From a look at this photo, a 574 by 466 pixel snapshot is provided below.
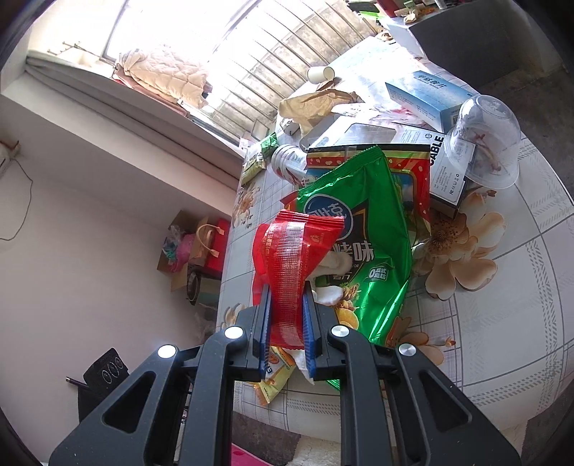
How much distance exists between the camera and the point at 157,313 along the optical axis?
129.4 cm

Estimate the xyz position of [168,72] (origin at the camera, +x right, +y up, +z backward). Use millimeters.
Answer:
(-922, 1295, -1185)

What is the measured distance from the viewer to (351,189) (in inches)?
7.15

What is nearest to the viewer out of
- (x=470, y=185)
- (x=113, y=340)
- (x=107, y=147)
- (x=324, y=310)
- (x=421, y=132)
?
(x=324, y=310)

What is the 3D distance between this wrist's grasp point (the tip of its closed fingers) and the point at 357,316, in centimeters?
7.0

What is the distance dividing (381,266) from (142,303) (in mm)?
1574

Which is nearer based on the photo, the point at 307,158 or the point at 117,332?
the point at 307,158

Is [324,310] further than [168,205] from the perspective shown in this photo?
No

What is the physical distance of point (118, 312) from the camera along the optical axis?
1.104 metres

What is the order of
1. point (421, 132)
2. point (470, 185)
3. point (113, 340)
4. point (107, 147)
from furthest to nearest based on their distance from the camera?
point (113, 340) → point (107, 147) → point (421, 132) → point (470, 185)

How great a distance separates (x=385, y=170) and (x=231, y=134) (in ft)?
8.020

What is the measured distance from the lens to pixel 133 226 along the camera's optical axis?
135.7 centimetres

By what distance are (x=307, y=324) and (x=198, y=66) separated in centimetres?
206.7

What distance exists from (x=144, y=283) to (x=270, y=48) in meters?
2.203

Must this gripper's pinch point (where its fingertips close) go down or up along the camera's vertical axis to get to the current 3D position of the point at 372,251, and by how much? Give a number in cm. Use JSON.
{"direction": "up", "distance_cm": 2.3}

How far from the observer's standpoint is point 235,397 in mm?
274

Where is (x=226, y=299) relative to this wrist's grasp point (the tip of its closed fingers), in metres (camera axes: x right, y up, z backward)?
(-0.117, -0.084, -0.278)

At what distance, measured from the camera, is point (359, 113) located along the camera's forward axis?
236 millimetres

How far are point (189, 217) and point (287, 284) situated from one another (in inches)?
54.87

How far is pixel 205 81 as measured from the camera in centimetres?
140.6

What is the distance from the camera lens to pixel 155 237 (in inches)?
57.44

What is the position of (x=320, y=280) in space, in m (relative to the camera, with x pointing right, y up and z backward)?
(0.037, -0.046, -0.229)

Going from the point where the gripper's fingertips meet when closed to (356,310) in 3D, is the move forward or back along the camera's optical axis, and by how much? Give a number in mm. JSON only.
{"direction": "forward", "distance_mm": 36}

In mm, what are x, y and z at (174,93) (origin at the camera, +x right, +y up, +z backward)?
(-871, 1121, -1291)

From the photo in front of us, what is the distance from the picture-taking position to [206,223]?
1.262 m

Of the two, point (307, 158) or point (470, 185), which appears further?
point (307, 158)

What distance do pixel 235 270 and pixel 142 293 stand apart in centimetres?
127.6
